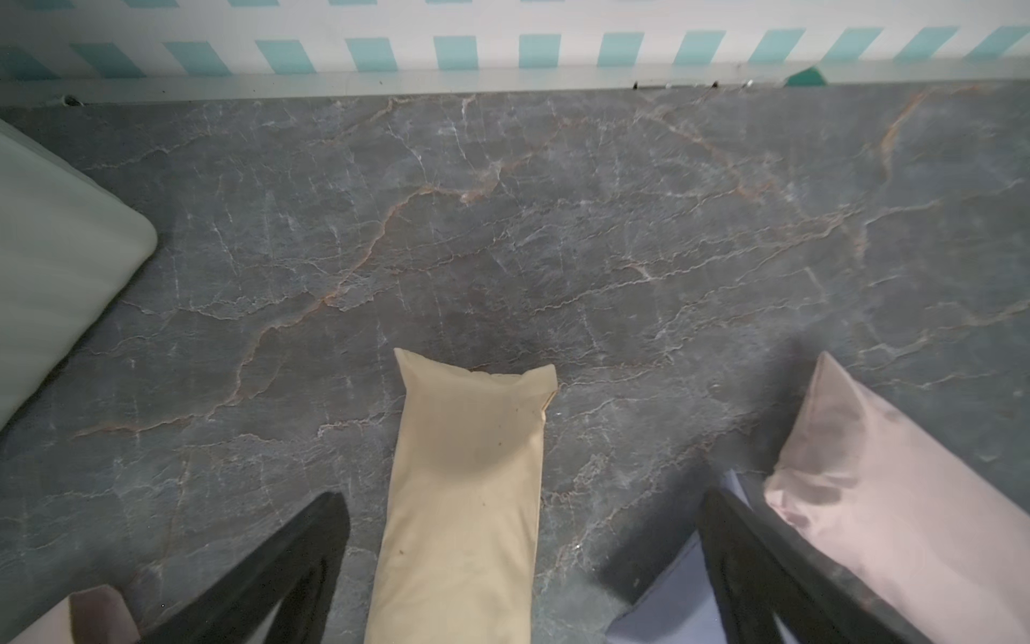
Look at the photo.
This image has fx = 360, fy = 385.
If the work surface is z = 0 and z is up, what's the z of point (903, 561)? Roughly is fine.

38 mm

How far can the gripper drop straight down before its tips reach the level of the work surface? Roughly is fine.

94 mm

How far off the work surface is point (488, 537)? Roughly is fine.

42 mm

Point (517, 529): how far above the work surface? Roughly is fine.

36 mm

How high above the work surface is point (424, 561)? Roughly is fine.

43 mm

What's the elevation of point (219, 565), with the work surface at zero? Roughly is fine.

0 mm

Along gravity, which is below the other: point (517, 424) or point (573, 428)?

point (573, 428)

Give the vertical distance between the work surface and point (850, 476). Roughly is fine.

39 mm

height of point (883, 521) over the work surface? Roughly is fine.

40 mm

